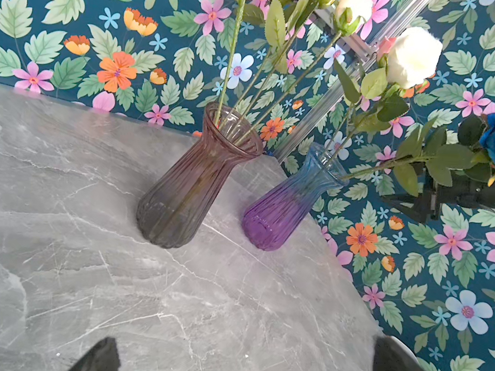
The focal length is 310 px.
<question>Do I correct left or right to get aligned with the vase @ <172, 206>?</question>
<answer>left</answer>
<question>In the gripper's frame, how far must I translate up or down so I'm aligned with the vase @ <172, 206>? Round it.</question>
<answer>0.15 m down</answer>
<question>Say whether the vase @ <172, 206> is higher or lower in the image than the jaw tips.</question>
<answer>higher</answer>
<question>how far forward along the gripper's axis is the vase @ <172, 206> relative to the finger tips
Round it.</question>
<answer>about 0.33 m</answer>
